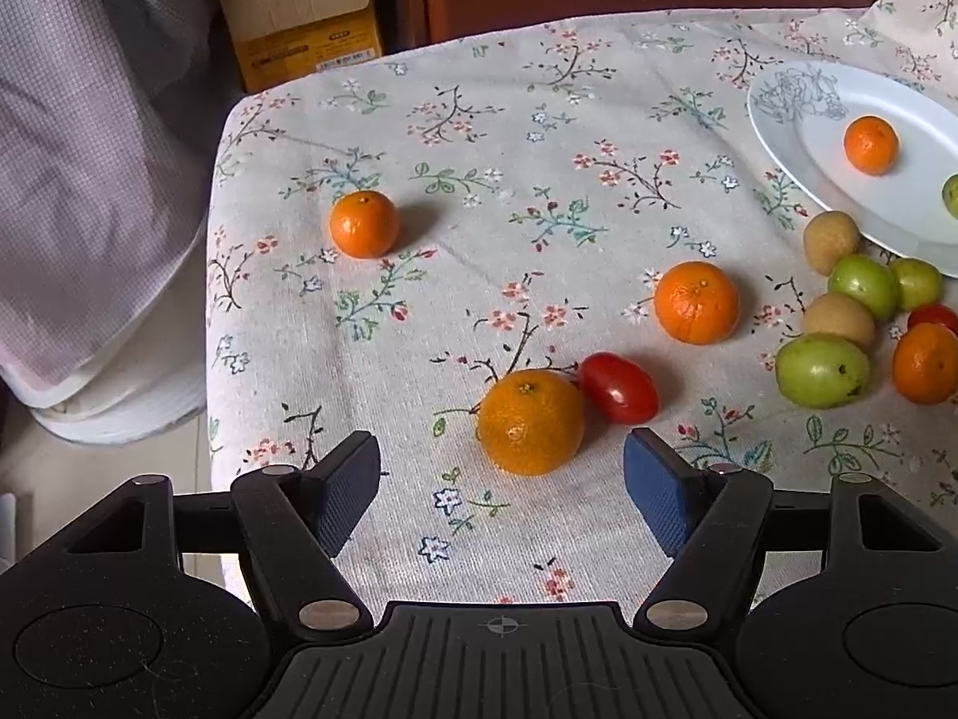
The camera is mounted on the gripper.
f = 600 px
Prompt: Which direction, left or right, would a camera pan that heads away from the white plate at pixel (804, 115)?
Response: left

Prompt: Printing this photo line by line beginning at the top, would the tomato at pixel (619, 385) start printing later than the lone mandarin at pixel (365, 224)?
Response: yes

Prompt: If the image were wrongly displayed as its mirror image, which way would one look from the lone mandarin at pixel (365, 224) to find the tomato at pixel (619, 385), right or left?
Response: left

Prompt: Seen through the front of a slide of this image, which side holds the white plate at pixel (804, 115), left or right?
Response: right

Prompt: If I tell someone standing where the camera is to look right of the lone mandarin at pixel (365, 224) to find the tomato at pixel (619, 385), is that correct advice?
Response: yes

